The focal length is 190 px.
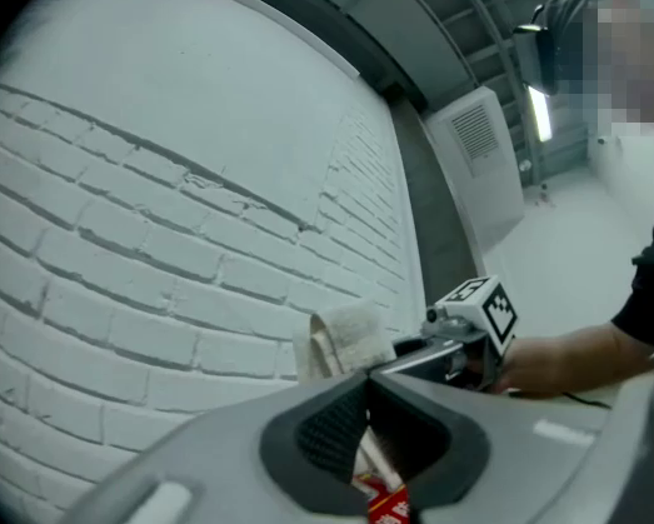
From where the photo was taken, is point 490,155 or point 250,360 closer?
point 250,360

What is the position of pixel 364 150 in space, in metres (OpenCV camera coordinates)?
(0.155, -0.509, 0.785)

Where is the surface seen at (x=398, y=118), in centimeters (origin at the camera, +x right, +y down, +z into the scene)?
(54.9, -123.4, 131.9)

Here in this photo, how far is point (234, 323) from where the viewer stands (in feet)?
0.881

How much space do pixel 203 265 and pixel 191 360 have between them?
137 millimetres

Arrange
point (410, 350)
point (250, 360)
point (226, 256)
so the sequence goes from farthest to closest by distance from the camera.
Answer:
point (226, 256) > point (250, 360) > point (410, 350)

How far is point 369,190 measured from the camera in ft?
2.211

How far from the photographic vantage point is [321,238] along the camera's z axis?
0.444m

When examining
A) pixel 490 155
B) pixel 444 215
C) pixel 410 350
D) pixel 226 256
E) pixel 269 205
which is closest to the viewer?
pixel 410 350

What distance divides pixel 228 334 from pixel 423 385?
0.270 metres

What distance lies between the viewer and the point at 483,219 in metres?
2.328

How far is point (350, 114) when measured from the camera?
2.844 feet

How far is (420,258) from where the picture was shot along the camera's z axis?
26.74 inches

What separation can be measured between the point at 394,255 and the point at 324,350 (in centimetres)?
55.1

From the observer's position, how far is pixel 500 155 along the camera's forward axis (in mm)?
1462

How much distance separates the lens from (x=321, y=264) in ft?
1.362

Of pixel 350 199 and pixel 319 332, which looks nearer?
pixel 319 332

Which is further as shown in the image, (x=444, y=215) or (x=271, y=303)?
(x=444, y=215)

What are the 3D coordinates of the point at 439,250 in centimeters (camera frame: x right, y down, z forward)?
(41.6, -4.9, 62.2)

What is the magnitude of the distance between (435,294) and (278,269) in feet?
1.716

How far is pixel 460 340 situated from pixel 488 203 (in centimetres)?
303.8

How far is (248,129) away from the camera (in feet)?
1.353

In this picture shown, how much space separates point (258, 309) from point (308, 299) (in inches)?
3.92
